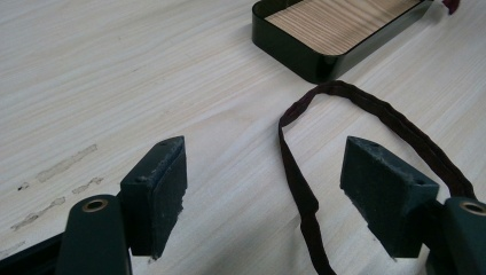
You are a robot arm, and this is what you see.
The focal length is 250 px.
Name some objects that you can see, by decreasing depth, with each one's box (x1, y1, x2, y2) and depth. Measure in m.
1. dark green tray: [252, 0, 432, 84]; 0.200 m
2. dark brown fabric strap: [279, 80, 476, 275]; 0.152 m

